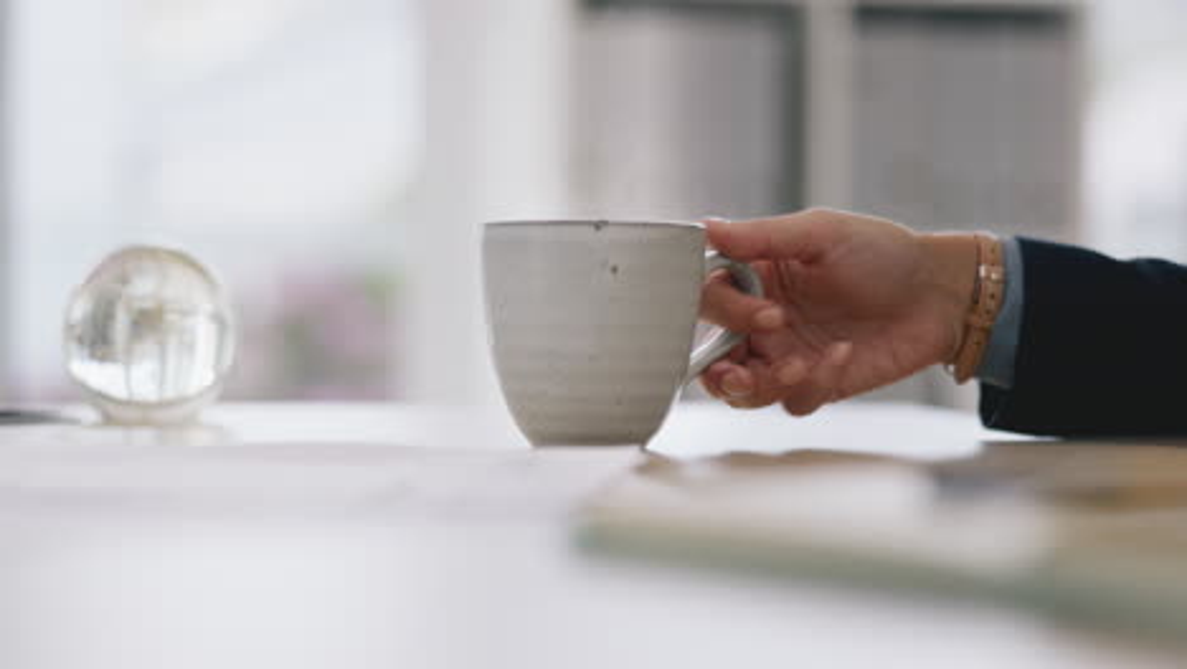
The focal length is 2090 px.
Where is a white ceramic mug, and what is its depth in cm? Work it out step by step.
Location: (599, 323)
Opposite edges: (498, 368), (744, 264)
Apparent size = sqrt((744 - 498)^2 + (368 - 264)^2) = 267 px
True size ≈ 10.2 cm
Depth = focal length * true size / apparent size = 2090 * 10.2 / 267 = 79.8 cm
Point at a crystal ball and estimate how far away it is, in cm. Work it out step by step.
Location: (150, 335)
Opposite edges: (148, 247), (150, 424)
Apparent size = sqrt((150 - 148)^2 + (424 - 247)^2) = 177 px
True size ≈ 7.8 cm
Depth = focal length * true size / apparent size = 2090 * 7.8 / 177 = 92.1 cm
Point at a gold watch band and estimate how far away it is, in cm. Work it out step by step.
Location: (980, 307)
Opposite edges: (965, 381), (995, 239)
Apparent size = sqrt((995 - 965)^2 + (381 - 239)^2) = 145 px
True size ≈ 6.9 cm
Depth = focal length * true size / apparent size = 2090 * 6.9 / 145 = 99.5 cm
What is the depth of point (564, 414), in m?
0.799
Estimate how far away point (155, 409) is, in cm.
92.0
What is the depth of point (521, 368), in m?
0.804
